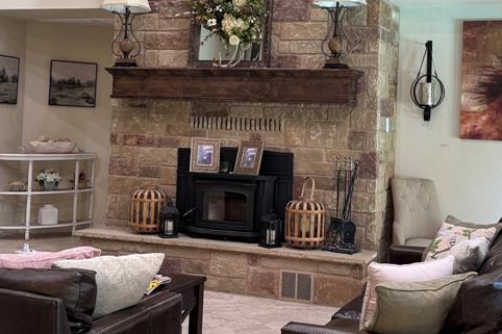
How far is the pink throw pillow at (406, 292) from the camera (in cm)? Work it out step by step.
Edge pixels: (365, 278), (465, 278)
True span ~ 38.2 cm
Apparent span = 465 - 365 = 100 px
Focal length ~ 740 px
Distance from the camera = focal length * true span / apparent span = 740 * 38.2 / 100 = 282.7 cm
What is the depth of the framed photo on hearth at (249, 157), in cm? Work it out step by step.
Edge pixels: (252, 139), (246, 175)
True span ~ 29.4 cm
Apparent span = sqrt((252 - 246)**2 + (175 - 139)**2) = 36 px
Distance from the camera = focal length * true span / apparent span = 740 * 29.4 / 36 = 604.3 cm
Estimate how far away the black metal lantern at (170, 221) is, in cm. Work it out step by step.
Edge pixels: (171, 200), (168, 238)
True span ~ 31.0 cm
Apparent span = sqrt((171 - 168)**2 + (238 - 200)**2) = 38 px
Distance from the camera = focal length * true span / apparent span = 740 * 31.0 / 38 = 603.7 cm
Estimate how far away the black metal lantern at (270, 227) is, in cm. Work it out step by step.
Edge pixels: (273, 210), (272, 248)
True span ~ 29.0 cm
Apparent span = sqrt((273 - 272)**2 + (248 - 210)**2) = 38 px
Distance from the camera = focal length * true span / apparent span = 740 * 29.0 / 38 = 564.7 cm
